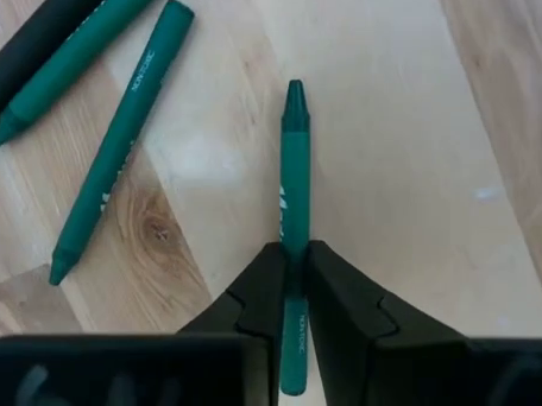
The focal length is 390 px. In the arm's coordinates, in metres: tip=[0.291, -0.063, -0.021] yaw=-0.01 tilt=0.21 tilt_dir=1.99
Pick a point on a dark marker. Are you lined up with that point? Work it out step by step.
Dark marker: pixel (11, 62)
Spot straight below the gripper: (298, 263)
Offset right in the image ≈ -0.070 m
Offset up in the image ≈ 0.053 m
Image right, in the arm's axes = (cos(yaw), sin(yaw)) = (cos(-0.01), sin(-0.01)) = (1.000, -0.010)
Image up, in the arm's axes = (-sin(yaw), cos(yaw)) = (0.010, 1.000)
Move = offset right · image right + offset up · image up = -0.070 · (1.000, -0.010) + 0.053 · (0.010, 1.000) = (-0.069, 0.054) m
New position = tip + move = (0.291, -0.063) + (-0.069, 0.054) = (0.222, -0.009) m
Length of the move = √((-0.069)² + 0.054²) = 0.088 m
Lined up (within 0.02 m)? 0.088 ≥ 0.02, so no
